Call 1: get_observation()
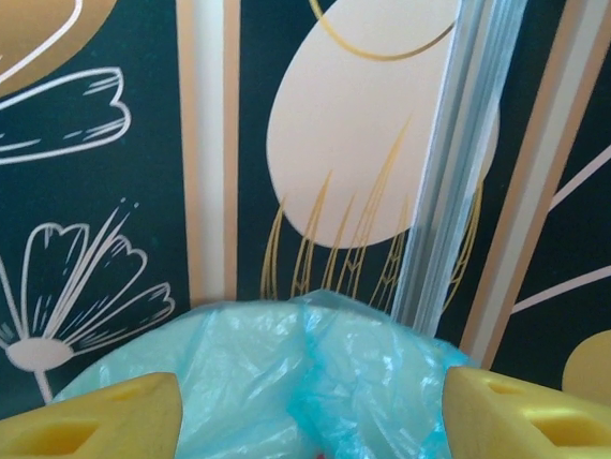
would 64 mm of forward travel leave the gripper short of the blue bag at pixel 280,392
Yes
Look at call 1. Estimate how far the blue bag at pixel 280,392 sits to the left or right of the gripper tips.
16 mm to the left
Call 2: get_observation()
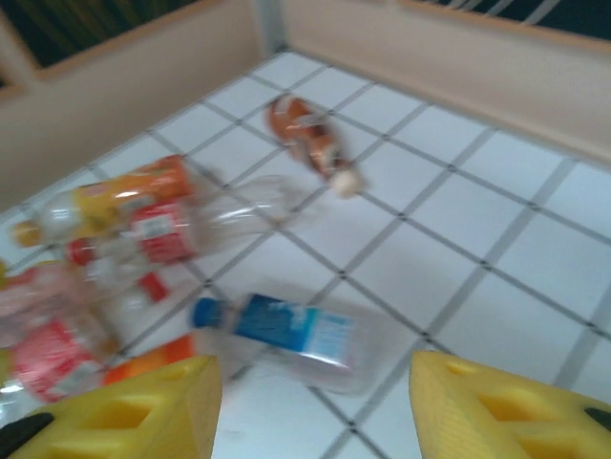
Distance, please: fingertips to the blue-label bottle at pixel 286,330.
204 mm
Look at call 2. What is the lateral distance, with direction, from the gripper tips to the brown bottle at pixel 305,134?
3 mm to the left
